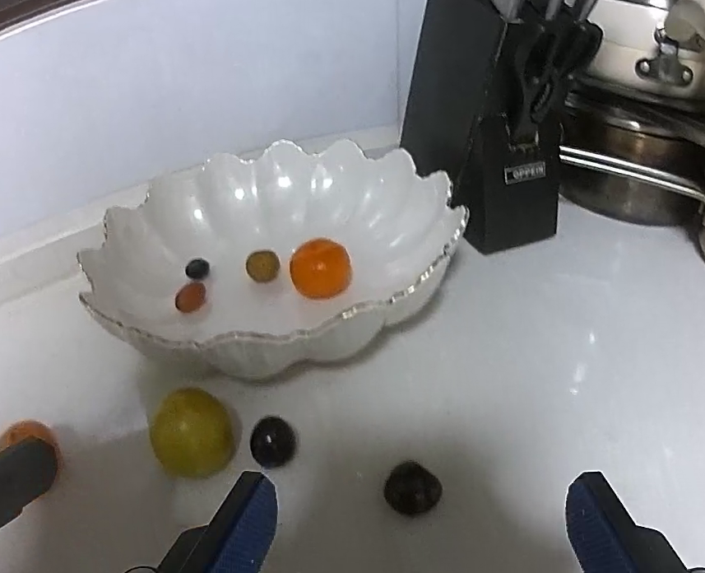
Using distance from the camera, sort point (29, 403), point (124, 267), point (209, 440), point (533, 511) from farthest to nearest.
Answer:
point (124, 267) → point (29, 403) → point (209, 440) → point (533, 511)

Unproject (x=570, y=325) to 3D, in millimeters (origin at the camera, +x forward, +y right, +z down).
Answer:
(340, 156, 26)

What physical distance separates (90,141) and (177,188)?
101 mm

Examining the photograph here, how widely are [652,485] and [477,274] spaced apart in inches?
8.55

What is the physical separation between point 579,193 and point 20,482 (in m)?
0.511

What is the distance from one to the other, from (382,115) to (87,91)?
303 millimetres

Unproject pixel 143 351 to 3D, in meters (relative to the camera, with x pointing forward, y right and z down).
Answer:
(0.278, -0.123, 0.035)

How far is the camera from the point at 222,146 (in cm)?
47.7

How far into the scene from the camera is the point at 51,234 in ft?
1.439

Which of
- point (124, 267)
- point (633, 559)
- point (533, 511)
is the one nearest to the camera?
point (633, 559)

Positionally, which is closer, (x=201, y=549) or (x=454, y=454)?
(x=201, y=549)

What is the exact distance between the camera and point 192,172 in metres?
0.475

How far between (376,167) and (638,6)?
0.291 meters

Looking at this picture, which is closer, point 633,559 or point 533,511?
point 633,559

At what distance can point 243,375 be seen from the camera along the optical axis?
291 millimetres

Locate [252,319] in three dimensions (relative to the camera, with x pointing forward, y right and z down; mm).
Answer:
(361, -72, 23)

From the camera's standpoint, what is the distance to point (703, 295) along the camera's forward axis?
0.357m

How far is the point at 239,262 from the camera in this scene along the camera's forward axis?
0.423m

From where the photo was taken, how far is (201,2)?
39.2 cm

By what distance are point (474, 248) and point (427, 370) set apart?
0.155 m

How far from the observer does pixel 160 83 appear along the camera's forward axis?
419mm

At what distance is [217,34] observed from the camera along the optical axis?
1.363 feet

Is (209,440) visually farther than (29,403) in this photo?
No
